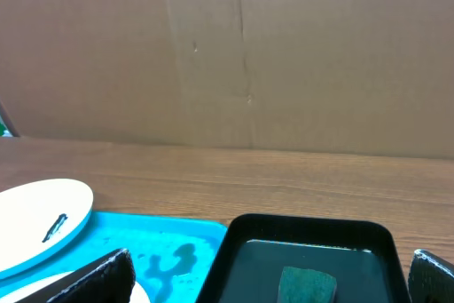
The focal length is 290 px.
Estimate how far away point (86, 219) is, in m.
0.392
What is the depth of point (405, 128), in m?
0.567
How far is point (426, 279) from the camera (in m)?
0.084
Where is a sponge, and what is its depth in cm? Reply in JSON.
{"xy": [305, 291], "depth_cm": 26.9}
